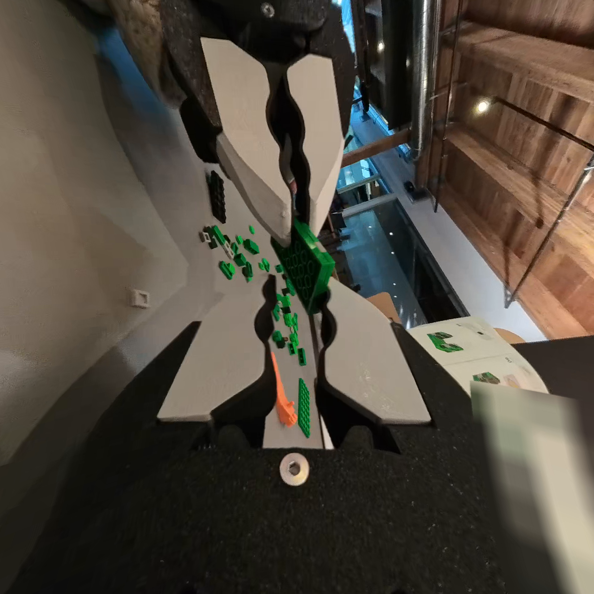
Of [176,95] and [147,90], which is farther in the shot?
[147,90]

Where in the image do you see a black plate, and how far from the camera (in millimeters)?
(217, 196), 231 millimeters

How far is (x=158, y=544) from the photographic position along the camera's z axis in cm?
4.0

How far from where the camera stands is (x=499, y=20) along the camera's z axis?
9.996 ft

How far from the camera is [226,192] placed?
10.70 inches

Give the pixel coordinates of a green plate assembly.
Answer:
(303, 267)

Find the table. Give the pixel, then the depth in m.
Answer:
(207, 300), 0.178 m

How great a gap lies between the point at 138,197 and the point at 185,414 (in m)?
0.13

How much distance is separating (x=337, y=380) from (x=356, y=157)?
5729 mm

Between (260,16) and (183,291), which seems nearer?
(260,16)

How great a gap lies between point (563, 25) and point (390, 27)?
93.21 inches

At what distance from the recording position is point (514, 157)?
3436mm

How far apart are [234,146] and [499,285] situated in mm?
4828

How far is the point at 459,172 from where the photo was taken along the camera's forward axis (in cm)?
471.4

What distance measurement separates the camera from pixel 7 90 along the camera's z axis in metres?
0.09

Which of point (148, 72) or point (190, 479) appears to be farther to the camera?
point (148, 72)

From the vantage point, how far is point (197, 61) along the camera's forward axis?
4.12 inches

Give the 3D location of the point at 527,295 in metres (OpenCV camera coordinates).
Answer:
(3.286, -0.024, 3.560)

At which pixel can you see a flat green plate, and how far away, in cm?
(303, 408), 30.6 cm

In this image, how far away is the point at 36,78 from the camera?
10.4 cm

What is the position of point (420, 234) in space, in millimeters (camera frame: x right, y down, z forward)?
(2441, -1240, 4910)
